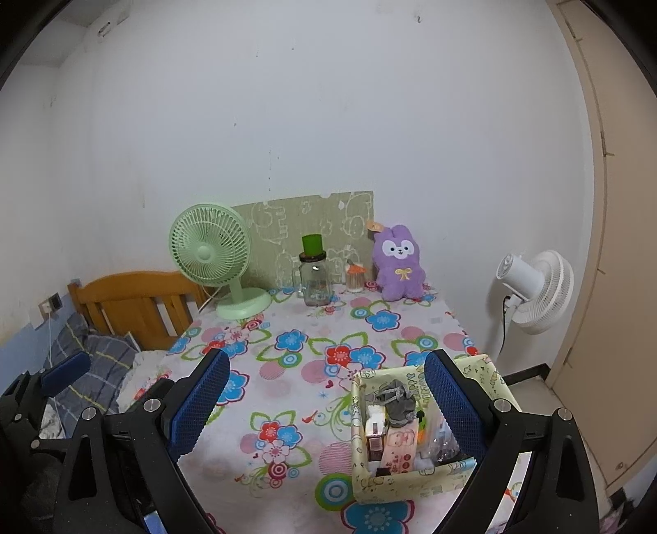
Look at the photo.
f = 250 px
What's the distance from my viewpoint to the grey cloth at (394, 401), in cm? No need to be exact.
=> 26 cm or so.
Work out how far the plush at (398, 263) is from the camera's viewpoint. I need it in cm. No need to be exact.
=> 65 cm.
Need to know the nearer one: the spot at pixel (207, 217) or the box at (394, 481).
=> The closer one is the box at (394, 481).
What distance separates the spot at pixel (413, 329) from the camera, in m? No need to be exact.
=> 0.54 m from the camera.
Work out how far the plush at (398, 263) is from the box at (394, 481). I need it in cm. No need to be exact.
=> 55 cm
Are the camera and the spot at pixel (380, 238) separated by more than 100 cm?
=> Nope.
